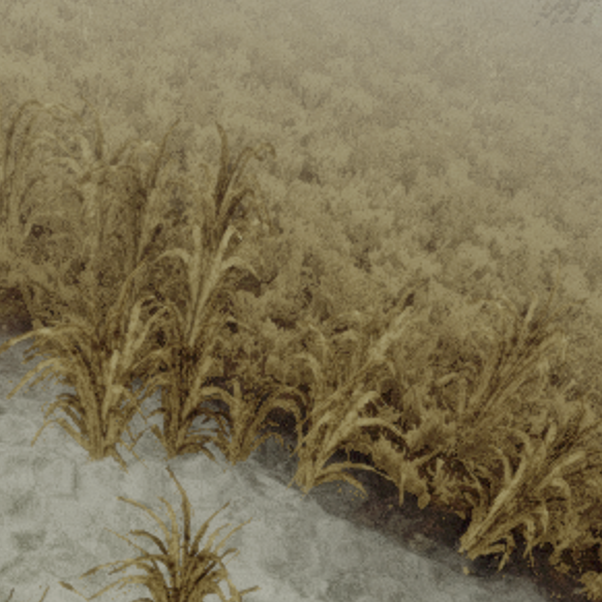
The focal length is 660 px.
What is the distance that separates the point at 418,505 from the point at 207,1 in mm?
10883

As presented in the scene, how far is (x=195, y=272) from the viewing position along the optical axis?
203 inches

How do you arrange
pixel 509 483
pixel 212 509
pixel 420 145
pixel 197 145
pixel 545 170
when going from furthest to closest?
pixel 545 170, pixel 420 145, pixel 197 145, pixel 212 509, pixel 509 483

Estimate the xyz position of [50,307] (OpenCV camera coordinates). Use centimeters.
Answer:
(-197, 7, 535)

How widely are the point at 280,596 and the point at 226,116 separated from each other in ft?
18.9

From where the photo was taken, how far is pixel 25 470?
4720mm

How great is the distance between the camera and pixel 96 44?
947cm

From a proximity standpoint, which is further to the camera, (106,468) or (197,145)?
(197,145)

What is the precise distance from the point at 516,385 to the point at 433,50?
10257 mm

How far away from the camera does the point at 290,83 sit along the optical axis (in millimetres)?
11396

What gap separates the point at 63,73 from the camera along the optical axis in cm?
836

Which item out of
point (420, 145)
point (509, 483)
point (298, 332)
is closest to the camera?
point (509, 483)

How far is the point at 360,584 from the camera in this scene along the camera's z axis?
181 inches

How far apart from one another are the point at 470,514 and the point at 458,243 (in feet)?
13.4

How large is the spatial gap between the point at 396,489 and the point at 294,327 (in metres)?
1.92

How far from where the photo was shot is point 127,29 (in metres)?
9.93

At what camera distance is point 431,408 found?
17.9 ft

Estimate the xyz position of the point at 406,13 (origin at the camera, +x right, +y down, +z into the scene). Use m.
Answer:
(2.42, -6.44, 15.20)

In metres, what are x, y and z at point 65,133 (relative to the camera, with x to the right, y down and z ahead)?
(-2.48, -1.75, 7.23)

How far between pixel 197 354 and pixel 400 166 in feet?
19.7

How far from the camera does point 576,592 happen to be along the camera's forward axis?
4883mm

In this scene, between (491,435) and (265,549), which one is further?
(491,435)
